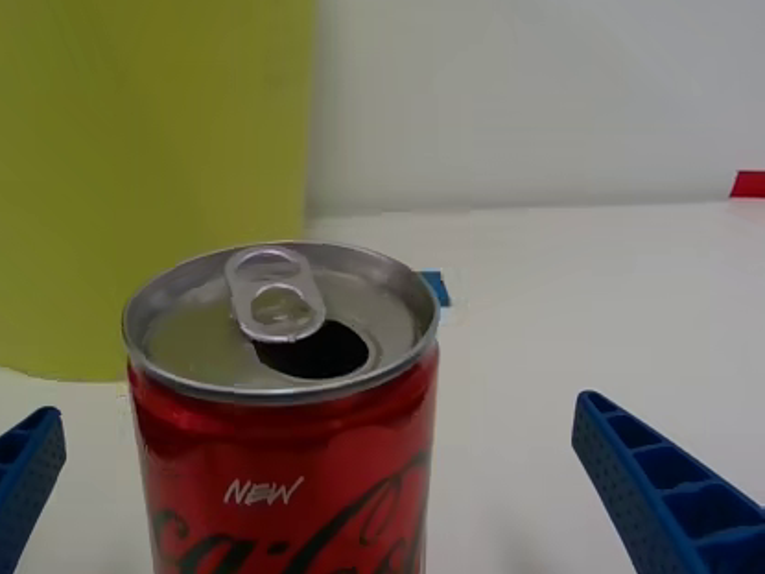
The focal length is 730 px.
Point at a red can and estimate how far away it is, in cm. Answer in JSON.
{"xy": [288, 523], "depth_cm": 10.4}
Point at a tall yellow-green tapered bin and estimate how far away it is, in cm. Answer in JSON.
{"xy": [102, 26], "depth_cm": 23.0}
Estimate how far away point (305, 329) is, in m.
0.114
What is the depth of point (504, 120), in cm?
43.4
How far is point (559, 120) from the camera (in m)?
0.437
